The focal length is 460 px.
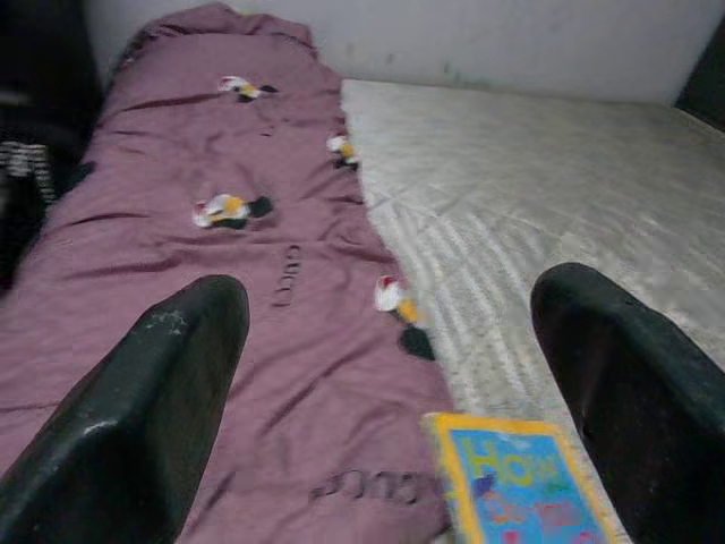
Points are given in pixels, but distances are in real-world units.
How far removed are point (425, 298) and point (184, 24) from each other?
2.982ft

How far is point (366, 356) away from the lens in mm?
496

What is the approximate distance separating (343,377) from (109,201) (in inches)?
17.52

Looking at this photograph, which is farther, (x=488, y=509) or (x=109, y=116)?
(x=109, y=116)

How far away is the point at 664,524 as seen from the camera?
0.211 feet

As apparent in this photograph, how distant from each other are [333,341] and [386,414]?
108mm

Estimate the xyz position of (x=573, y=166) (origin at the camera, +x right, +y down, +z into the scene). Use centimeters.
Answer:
(48.1, -25.0, 105.4)

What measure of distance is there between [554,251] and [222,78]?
76.2 cm

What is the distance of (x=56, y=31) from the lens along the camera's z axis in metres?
0.943

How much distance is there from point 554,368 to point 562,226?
2.659 ft

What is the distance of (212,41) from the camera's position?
1.048 meters

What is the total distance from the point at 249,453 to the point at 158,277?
0.269m

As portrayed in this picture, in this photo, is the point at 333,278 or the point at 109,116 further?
the point at 109,116

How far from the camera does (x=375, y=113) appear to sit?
3.666ft

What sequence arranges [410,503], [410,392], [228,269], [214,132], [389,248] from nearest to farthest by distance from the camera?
1. [410,503]
2. [410,392]
3. [228,269]
4. [389,248]
5. [214,132]

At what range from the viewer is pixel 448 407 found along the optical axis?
0.470 meters

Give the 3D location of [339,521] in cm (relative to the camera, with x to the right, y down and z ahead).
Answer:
(-1.9, 18.2, 33.7)

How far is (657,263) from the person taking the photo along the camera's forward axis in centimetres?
78.2

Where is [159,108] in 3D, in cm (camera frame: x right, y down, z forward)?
(-39.6, -32.0, 88.0)

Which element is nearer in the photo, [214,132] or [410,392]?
[410,392]

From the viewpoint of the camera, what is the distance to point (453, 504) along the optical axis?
0.375 metres

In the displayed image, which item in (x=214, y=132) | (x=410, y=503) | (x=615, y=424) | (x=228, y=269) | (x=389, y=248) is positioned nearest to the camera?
(x=615, y=424)

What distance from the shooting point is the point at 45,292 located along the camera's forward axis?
0.509m
